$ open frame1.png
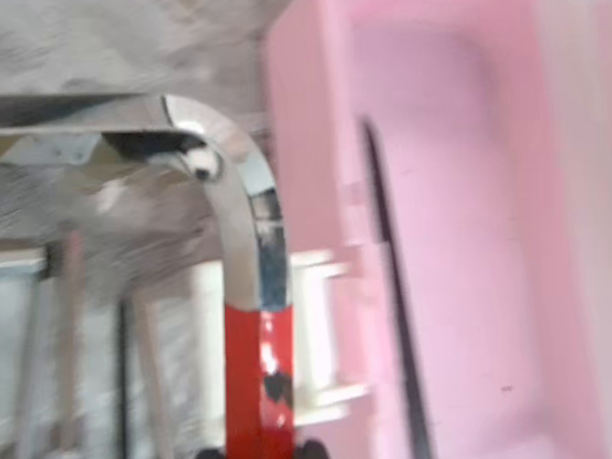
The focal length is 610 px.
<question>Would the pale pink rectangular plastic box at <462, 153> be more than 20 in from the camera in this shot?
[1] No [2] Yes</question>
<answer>[1] No</answer>
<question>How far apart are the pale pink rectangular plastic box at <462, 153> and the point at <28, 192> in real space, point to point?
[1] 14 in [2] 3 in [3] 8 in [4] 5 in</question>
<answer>[3] 8 in</answer>
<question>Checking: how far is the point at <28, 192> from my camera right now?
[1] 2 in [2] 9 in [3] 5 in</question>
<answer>[2] 9 in</answer>
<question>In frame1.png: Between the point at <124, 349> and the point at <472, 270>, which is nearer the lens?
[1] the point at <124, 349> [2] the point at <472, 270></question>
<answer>[1] the point at <124, 349></answer>
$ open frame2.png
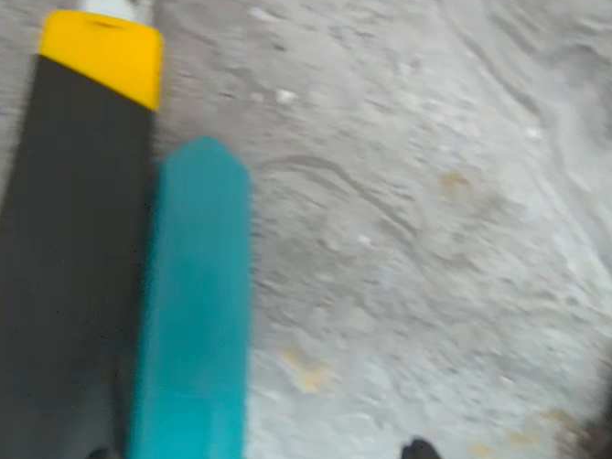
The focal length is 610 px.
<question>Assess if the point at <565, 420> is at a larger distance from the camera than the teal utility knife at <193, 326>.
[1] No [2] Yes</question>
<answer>[2] Yes</answer>
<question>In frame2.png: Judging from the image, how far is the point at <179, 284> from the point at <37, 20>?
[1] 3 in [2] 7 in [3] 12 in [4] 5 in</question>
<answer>[1] 3 in</answer>
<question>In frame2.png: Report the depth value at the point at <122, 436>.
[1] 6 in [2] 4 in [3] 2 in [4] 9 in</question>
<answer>[1] 6 in</answer>
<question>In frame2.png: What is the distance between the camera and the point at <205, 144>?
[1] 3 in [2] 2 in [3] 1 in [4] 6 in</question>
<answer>[4] 6 in</answer>
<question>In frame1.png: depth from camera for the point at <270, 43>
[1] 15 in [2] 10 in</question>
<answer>[2] 10 in</answer>
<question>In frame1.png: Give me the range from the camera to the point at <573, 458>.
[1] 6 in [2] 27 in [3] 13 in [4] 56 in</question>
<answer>[3] 13 in</answer>
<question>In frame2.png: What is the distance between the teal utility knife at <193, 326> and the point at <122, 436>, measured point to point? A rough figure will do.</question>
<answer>1 in.</answer>
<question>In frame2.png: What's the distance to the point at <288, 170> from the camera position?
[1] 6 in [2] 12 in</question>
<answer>[1] 6 in</answer>
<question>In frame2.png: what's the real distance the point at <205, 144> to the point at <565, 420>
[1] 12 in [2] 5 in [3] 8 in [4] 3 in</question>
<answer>[2] 5 in</answer>
